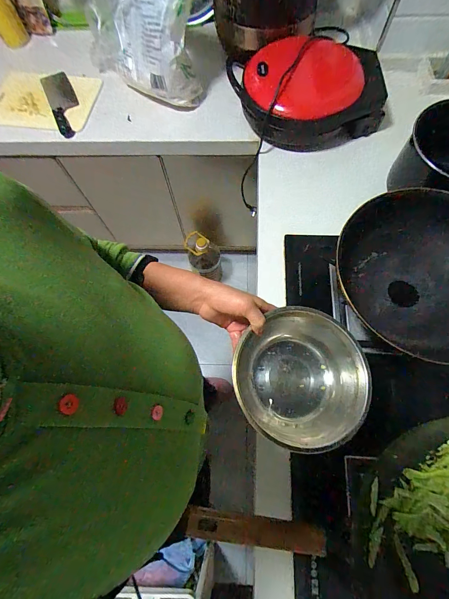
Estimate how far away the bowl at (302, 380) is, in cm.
43.6
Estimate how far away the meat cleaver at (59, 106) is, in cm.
90.4
